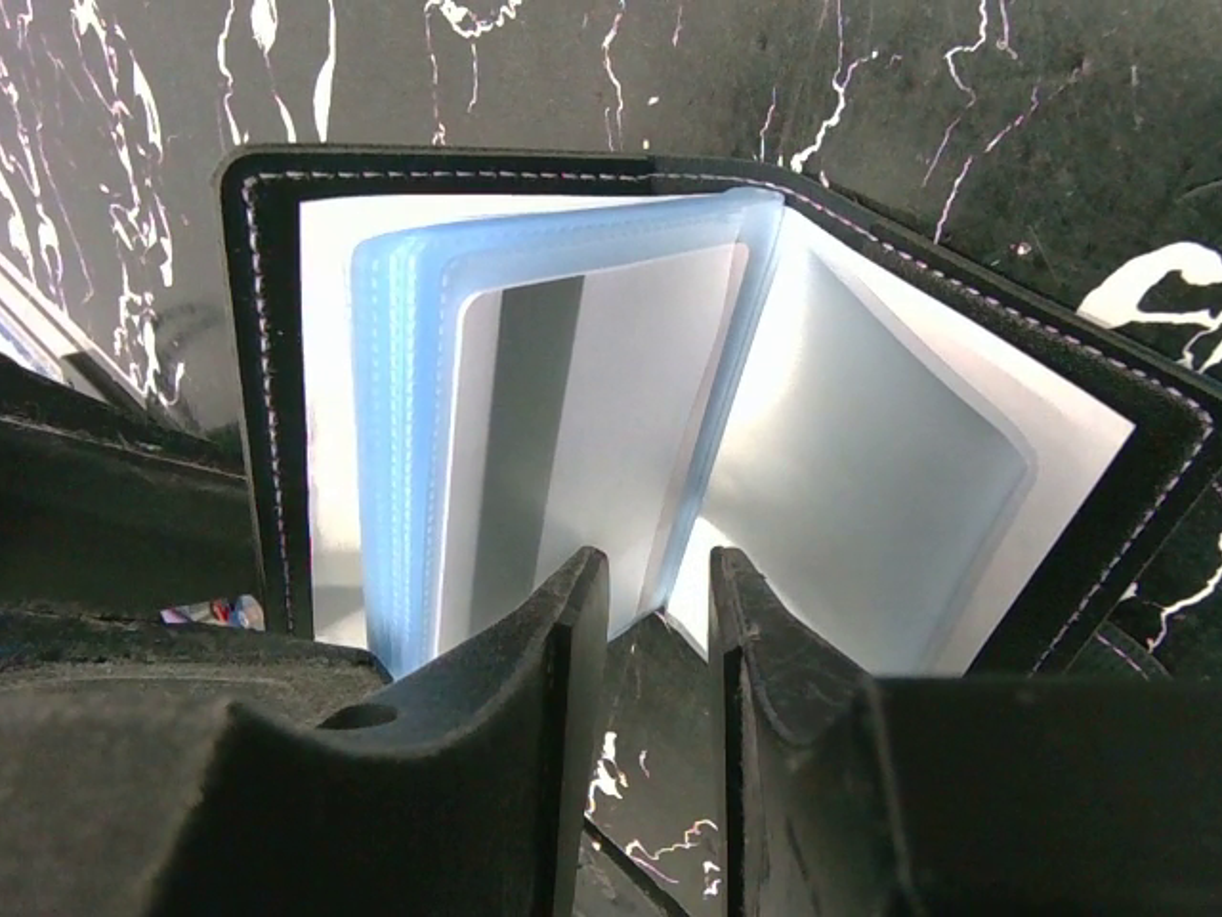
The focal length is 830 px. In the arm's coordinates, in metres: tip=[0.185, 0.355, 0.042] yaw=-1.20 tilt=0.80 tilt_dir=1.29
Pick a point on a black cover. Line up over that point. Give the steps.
Black cover: pixel (1186, 419)
Spot straight below the gripper: (735, 514)
Gap right in the picture ≈ 0.074 m
Gap up in the picture ≈ 0.038 m
Picture right, in the arm's axes = (cos(yaw), sin(yaw)) = (cos(-1.20), sin(-1.20)) = (0.362, -0.932)
Picture up, in the arm's axes = (-sin(yaw), cos(yaw)) = (0.932, 0.362)
Move = gap right * picture right + gap up * picture up = 0.074 * (0.362, -0.932) + 0.038 * (0.932, 0.362) = (0.062, -0.055) m
Goal = tip + move = (0.185, 0.355) + (0.062, -0.055) = (0.247, 0.300) m
Length of the move = sqrt(0.062^2 + (-0.055)^2) = 0.083 m
Already lined up (within 0.02 m)? 0.083 >= 0.02, so no
